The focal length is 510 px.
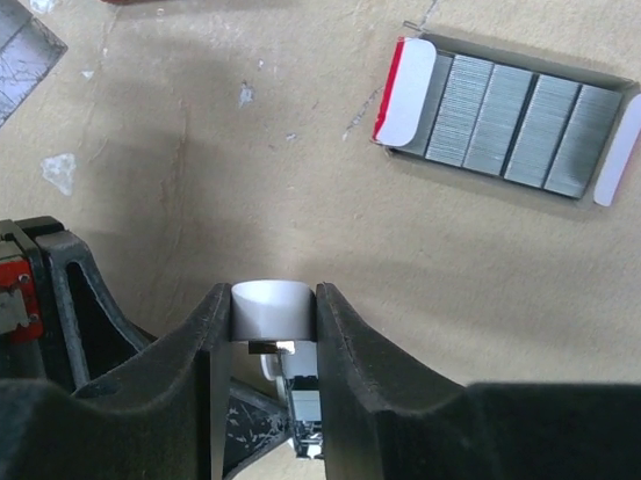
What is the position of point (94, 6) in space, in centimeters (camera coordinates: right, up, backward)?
(-8.6, 8.9, -18.4)

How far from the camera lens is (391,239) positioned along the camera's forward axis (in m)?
0.191

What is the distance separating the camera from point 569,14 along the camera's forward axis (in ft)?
0.549

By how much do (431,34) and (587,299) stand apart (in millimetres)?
108

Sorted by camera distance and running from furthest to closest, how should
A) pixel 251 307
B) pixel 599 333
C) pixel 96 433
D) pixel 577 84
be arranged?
pixel 599 333, pixel 577 84, pixel 251 307, pixel 96 433

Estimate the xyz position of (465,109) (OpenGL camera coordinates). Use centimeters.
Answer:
(4.7, 4.3, -17.0)

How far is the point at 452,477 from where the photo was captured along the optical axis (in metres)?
0.041

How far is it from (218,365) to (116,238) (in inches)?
4.81

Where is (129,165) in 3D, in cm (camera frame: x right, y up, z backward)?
(-7.7, 3.0, -19.7)

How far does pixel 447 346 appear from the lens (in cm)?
19.7

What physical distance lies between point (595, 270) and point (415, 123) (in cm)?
8.5

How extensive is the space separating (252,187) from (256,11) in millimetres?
63

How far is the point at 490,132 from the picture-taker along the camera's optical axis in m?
0.171

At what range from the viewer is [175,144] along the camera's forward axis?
192 millimetres

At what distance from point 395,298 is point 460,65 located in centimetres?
8.6

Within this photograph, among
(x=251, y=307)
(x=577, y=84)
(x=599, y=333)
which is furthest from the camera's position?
(x=599, y=333)

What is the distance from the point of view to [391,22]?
17.4 cm

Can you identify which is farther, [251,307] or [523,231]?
[523,231]

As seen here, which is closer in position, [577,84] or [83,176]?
[577,84]

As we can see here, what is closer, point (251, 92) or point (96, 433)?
point (96, 433)

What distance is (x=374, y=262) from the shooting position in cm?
19.3

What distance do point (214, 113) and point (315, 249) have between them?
64 millimetres

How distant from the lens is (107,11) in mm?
184
